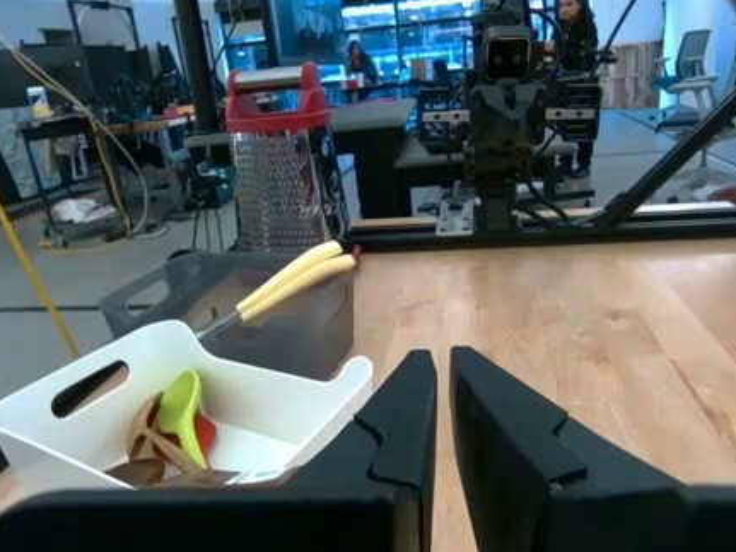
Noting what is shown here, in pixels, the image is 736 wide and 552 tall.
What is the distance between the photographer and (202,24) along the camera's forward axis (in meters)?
1.153

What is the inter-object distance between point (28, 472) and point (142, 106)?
5204 mm

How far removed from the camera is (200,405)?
0.423 m

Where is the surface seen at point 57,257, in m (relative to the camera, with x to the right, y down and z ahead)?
(-2.312, -0.140, 4.165)

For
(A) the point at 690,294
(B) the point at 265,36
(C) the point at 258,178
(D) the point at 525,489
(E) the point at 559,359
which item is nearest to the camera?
(D) the point at 525,489

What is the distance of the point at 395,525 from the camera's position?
38 mm

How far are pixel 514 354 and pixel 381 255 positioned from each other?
1.042ft

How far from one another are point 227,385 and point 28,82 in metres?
5.301

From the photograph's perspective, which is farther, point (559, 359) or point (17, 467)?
point (559, 359)

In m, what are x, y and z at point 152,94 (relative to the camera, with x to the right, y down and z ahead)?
(-1.926, -1.624, 4.984)

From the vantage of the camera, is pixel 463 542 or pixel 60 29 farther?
pixel 60 29

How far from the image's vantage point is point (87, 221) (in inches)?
186.26

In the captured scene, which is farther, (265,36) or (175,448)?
(265,36)

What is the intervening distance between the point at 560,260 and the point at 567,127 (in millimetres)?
167

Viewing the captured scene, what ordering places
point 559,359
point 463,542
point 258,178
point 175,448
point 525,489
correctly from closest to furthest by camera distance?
point 525,489, point 463,542, point 175,448, point 559,359, point 258,178

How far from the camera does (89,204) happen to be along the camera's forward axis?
193.57 inches

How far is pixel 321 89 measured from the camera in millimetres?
644

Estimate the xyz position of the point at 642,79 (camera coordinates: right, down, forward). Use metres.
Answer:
(2.188, -1.561, 4.296)

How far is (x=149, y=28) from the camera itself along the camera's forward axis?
16.805ft

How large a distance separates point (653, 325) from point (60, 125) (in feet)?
17.122

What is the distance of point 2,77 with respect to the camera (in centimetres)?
454.0

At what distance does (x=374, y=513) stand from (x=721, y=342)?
50.7 centimetres

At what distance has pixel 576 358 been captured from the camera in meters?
0.456
